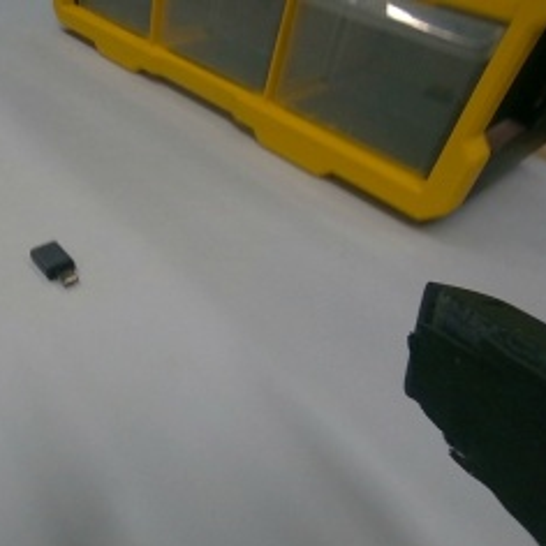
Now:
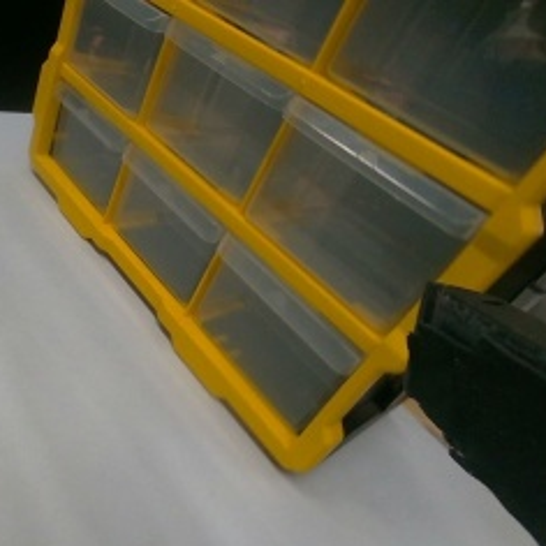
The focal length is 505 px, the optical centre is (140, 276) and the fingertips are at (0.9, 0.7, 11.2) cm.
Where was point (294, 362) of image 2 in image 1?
[411, 87]
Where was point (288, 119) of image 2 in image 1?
out of view
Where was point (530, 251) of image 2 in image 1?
out of view
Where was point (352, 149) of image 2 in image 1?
out of view
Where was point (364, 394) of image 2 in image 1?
[519, 71]
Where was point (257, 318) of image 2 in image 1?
[357, 64]
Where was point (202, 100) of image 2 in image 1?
out of view
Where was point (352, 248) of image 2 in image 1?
out of view
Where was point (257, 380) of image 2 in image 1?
[366, 137]
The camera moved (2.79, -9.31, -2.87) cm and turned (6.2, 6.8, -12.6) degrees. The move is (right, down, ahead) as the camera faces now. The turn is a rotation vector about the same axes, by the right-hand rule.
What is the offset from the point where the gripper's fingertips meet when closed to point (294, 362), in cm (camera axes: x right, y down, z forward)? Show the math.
Same point in image 1: (411, 87)
Lens distortion: small
Corrected for the turn = (411, 87) rotated by (-6.2, -6.8, 12.6) degrees = (358, 207)
Parallax in y = 207 - 362 = -155 px
Pixels from centre = 207 - 276 = -69 px
Depth = (focal length × move down - pixels from centre × move ahead) / parallax = (505 × (-9.31) - (-69) × (-2.87)) / (-155) = (-4701.55 - 198.03) / (-155) = -4899.58 / (-155) = 31.6 cm
Right of the camera = (x - centre x) × depth / focal length = (294 - 140) × 31.6 / 505 = 9.6 cm
Down from the camera = (y - centre y) × depth / focal length = (362 - 276) × 31.6 / 505 = 5.4 cm
Offset = (right, down, depth) - fingertips = (9.6, 5.4, 31.6) - (0.9, 0.7, 11.2) = (8.7, 4.7, 20.4) cm
Between the fingers? no
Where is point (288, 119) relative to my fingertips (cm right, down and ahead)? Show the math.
Same point in image 1: out of view, so can't triangulate
Depth by eye ≈ 28.0 cm
Right of the camera = (x - centre x) × depth / focal length = (288 - 140) × 28.0 / 505 = 8.2 cm
Down from the camera = (y - centre y) × depth / focal length = (119 - 276) × 28.0 / 505 = -8.7 cm
Offset = (right, down, depth) - fingertips = (8.2, -8.7, 28.0) - (0.9, 0.7, 11.2) = (7.3, -9.4, 16.8) cm
Between the fingers? no
